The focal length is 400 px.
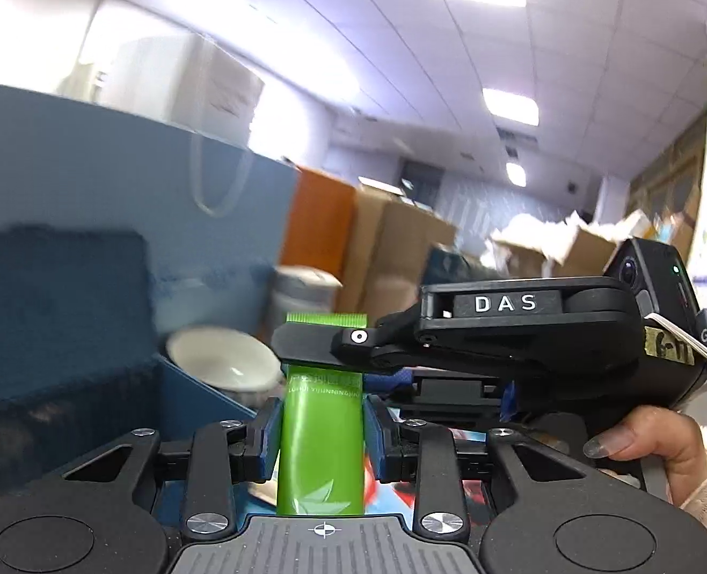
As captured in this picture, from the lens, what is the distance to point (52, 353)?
20.0 cm

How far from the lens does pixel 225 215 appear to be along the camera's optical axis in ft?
1.252

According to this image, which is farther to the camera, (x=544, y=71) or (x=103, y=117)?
(x=544, y=71)

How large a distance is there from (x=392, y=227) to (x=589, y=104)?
3.422m

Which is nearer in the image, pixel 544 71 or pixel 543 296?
pixel 543 296

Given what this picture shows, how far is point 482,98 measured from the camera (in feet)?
12.792

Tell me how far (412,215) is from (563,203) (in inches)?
231.32

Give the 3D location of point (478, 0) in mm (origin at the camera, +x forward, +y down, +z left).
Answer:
(2094, -1928, -864)

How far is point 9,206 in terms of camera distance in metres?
0.171

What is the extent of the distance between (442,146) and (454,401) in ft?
19.543

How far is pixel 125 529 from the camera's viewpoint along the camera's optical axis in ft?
0.164

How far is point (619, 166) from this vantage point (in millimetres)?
4091

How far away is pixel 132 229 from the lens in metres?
0.275

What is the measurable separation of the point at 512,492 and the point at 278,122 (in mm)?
5635

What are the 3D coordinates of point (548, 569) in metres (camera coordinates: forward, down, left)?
(0.044, 0.042, -0.031)

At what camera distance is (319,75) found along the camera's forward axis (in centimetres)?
460.6

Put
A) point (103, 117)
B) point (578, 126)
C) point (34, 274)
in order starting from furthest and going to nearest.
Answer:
1. point (578, 126)
2. point (103, 117)
3. point (34, 274)

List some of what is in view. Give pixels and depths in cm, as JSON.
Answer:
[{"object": "open dark blue box", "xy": [30, 367], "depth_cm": 18.2}, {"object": "green tube", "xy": [319, 443], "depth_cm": 12.4}]
